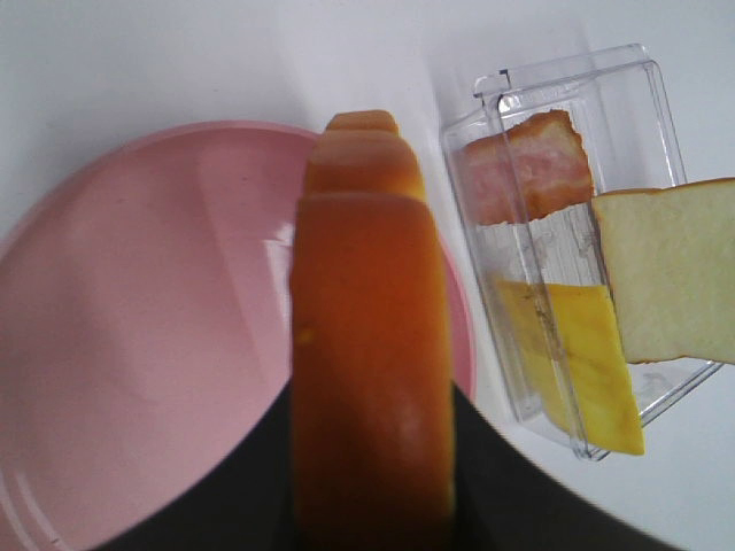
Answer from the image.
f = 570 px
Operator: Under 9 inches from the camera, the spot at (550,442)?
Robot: no
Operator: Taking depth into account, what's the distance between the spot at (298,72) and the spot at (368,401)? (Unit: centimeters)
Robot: about 23.1 centimeters
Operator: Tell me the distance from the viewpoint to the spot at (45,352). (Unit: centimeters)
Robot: about 20.5 centimeters
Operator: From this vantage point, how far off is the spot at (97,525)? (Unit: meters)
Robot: about 0.207 meters
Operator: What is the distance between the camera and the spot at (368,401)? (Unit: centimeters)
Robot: about 6.3 centimeters
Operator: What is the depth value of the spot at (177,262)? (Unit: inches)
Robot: about 9.1 inches
